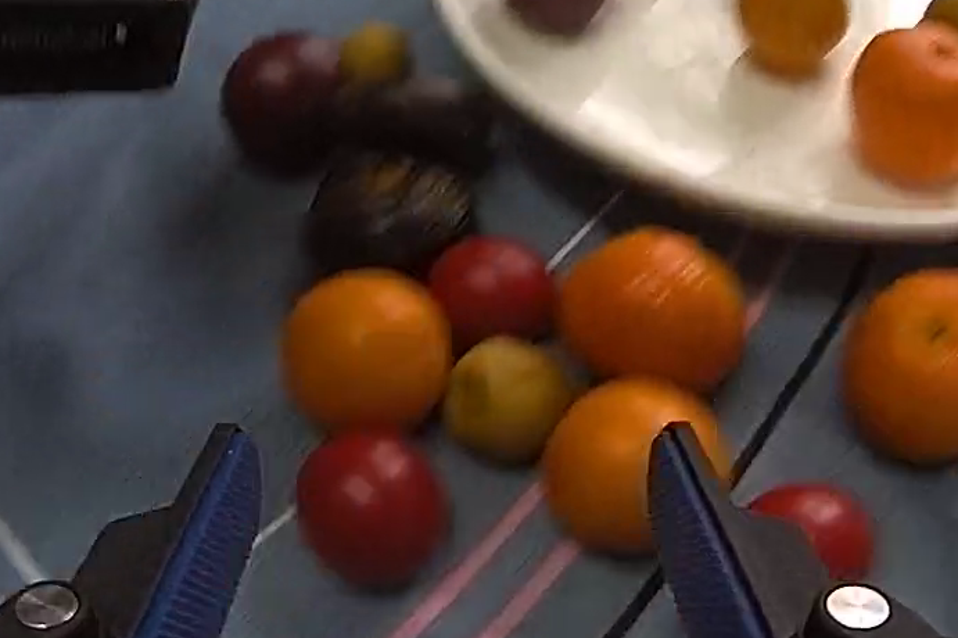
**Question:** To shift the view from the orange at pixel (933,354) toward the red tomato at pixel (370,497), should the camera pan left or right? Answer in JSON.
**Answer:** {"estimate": "left"}

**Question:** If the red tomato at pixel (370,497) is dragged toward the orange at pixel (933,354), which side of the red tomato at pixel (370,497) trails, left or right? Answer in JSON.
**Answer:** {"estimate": "left"}

